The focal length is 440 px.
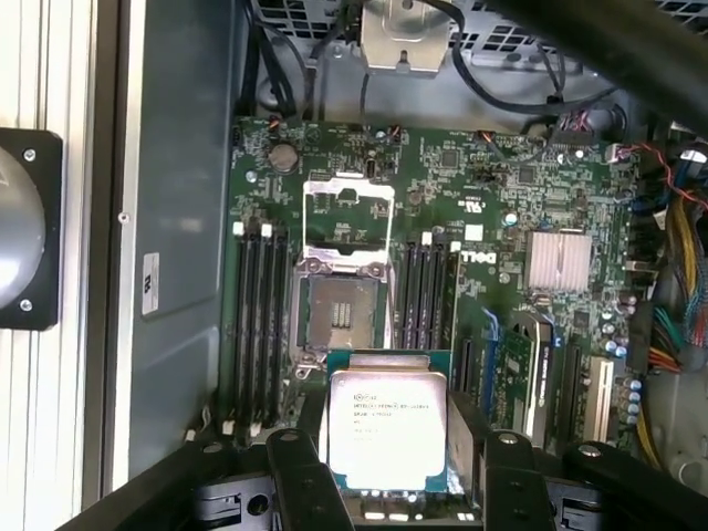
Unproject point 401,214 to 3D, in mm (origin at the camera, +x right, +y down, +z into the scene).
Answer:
(34, -42, 326)

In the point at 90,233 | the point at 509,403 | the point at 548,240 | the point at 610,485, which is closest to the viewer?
the point at 610,485

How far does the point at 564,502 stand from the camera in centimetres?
10.1

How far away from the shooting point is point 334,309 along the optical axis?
1.074ft

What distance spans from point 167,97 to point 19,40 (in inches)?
9.57

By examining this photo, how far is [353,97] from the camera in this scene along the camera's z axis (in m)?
0.336

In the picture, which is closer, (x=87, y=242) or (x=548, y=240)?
(x=87, y=242)

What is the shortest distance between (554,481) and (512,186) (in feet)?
0.848

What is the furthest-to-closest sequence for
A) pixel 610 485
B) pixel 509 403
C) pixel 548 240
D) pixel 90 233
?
pixel 548 240
pixel 509 403
pixel 90 233
pixel 610 485

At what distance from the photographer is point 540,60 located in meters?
0.328

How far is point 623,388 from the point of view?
1.078 ft

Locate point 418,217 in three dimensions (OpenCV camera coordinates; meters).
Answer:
(0.047, -0.040, 0.326)

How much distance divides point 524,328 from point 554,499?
0.193m

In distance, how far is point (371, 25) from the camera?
23.9cm

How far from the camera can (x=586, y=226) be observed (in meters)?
0.326

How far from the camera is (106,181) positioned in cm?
17.6

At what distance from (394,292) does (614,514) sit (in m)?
0.236

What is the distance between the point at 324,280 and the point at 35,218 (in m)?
0.227

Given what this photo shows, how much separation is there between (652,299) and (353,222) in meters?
0.230

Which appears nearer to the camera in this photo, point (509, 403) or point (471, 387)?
point (509, 403)

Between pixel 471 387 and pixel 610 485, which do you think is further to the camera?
pixel 471 387

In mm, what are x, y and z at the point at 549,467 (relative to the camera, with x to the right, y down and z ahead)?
(49, 50, 110)

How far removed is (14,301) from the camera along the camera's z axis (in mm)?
340
